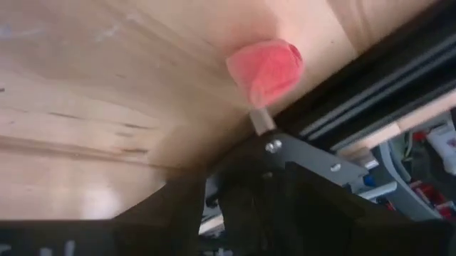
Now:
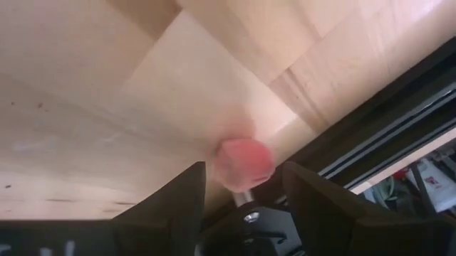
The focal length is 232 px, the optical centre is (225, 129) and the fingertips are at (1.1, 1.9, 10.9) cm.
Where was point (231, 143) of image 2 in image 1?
[249, 47]
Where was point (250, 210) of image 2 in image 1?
[272, 137]
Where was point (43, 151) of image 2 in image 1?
[38, 45]
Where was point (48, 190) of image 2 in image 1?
[50, 101]
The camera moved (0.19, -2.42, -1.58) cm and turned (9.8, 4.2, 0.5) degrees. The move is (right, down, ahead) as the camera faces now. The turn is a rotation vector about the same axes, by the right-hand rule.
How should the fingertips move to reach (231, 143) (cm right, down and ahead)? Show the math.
In image 1: (249, 47)
Lens distortion: small
With the camera's turn undone = (249, 47) rotated by (-9.8, -4.2, -0.5) degrees = (231, 90)
Disparity in y = 90 - 143 = -53 px
Pixels from centre = 90 - 129 = -39 px
Depth = (focal length * move down - pixels from centre * move ahead) / disparity = (232 * (-2.42) - (-39) * (-1.58)) / (-53) = (-561.44 - 61.62) / (-53) = -623.06 / (-53) = 11.8 cm
Right of the camera = (x - centre x) * depth / focal length = (231 - 225) * 11.8 / 232 = 0.3 cm
Down from the camera = (y - centre y) * depth / focal length = (143 - 129) * 11.8 / 232 = 0.7 cm
Offset = (right, down, depth) - fingertips = (0.3, 0.7, 11.8) - (1.1, 1.9, 10.9) = (-0.8, -1.2, 0.9) cm
Would closing now pinch that exact spot? maybe
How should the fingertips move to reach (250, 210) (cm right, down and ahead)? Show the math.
In image 1: (272, 137)
Lens distortion: small
With the camera's turn undone = (272, 137) rotated by (-9.8, -4.2, -0.5) degrees = (256, 177)
Disparity in y = 177 - 210 = -33 px
Pixels from centre = 177 - 129 = 48 px
Depth = (focal length * move down - pixels from centre * move ahead) / disparity = (232 * (-2.42) - 48 * (-1.58)) / (-33) = (-561.44 - (-75.84)) / (-33) = -485.6 / (-33) = 14.7 cm
Right of the camera = (x - centre x) * depth / focal length = (250 - 225) * 14.7 / 232 = 1.6 cm
Down from the camera = (y - centre y) * depth / focal length = (210 - 129) * 14.7 / 232 = 5.1 cm
Offset = (right, down, depth) - fingertips = (1.6, 5.1, 14.7) - (1.1, 1.9, 10.9) = (0.5, 3.2, 3.8) cm
Would closing now pinch that exact spot? no
